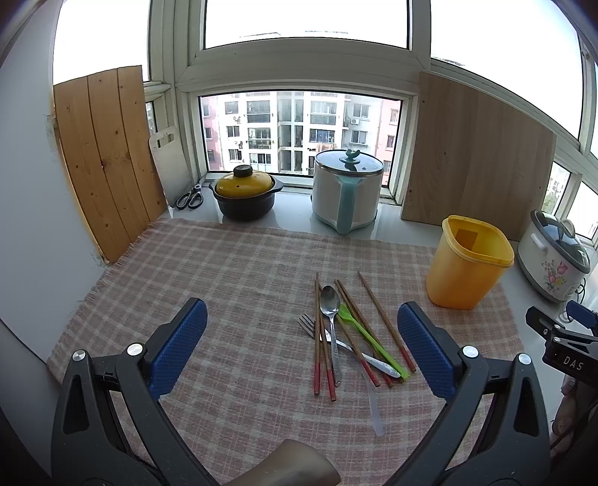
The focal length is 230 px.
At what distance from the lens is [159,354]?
0.212 feet

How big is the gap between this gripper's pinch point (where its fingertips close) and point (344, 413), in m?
0.227

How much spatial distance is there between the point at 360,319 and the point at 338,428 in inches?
7.15

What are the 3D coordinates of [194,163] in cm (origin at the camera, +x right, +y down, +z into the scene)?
(-36.2, -24.7, 70.3)

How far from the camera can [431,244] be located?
51.1cm

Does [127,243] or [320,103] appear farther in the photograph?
[320,103]

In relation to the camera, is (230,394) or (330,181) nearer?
(230,394)

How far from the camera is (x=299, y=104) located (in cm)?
59.9

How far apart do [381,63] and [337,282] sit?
1.745ft

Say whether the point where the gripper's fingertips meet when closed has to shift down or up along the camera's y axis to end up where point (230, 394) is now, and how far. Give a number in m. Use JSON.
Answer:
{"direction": "down", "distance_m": 0.179}

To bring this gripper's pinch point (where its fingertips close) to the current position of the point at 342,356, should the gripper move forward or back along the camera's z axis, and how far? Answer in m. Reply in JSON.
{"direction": "forward", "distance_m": 0.171}

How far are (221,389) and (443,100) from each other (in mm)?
740

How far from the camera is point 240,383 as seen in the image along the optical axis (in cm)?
26.2

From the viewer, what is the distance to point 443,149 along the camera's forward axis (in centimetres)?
48.0

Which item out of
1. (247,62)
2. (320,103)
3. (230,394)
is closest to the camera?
(230,394)

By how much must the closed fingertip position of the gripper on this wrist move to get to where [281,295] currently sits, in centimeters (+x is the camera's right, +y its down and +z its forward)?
(-3.2, 6.9, 26.2)

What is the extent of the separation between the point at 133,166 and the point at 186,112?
266mm

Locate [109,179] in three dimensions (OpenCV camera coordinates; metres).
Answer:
(-0.439, -0.130, 0.384)

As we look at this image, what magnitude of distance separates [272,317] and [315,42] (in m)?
0.632

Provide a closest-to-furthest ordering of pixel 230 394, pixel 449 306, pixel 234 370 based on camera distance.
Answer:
pixel 230 394
pixel 234 370
pixel 449 306

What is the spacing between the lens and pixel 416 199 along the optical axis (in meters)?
0.561

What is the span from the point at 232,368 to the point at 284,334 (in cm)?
9.7

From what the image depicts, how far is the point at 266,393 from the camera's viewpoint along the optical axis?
9.97 inches

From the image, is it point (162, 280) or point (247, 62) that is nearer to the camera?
point (162, 280)

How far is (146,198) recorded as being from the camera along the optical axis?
20.64 inches

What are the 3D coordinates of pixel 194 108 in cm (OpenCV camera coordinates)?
(-34.1, -41.4, 60.9)

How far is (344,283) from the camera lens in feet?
1.363
